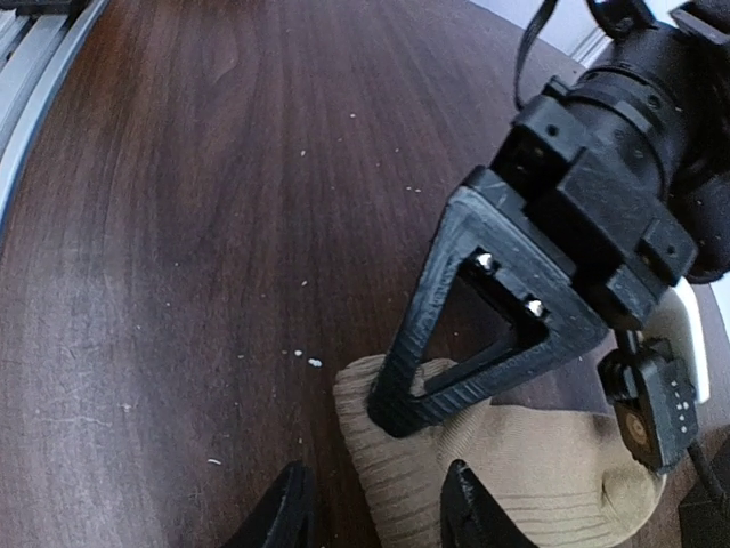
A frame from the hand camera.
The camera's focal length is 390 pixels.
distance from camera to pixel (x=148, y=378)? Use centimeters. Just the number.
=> 11.2
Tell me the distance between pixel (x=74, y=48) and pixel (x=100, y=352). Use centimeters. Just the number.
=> 17.9
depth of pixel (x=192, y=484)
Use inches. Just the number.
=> 4.0
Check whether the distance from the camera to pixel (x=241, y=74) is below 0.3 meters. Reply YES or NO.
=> YES
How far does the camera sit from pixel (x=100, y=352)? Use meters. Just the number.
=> 0.107
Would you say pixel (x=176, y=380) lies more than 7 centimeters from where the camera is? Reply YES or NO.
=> YES
